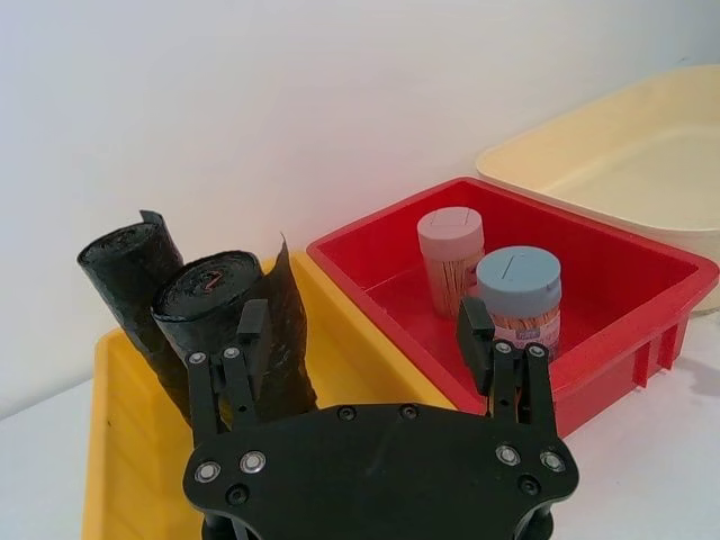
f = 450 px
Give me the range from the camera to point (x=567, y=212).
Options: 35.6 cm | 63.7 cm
35.6 cm
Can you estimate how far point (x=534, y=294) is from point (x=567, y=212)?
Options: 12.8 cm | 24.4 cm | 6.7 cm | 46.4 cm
12.8 cm
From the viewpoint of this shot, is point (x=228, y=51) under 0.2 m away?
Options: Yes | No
No
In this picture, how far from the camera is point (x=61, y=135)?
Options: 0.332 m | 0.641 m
0.332 m
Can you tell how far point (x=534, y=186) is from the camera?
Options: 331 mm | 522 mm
522 mm
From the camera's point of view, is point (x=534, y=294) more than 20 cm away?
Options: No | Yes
Yes
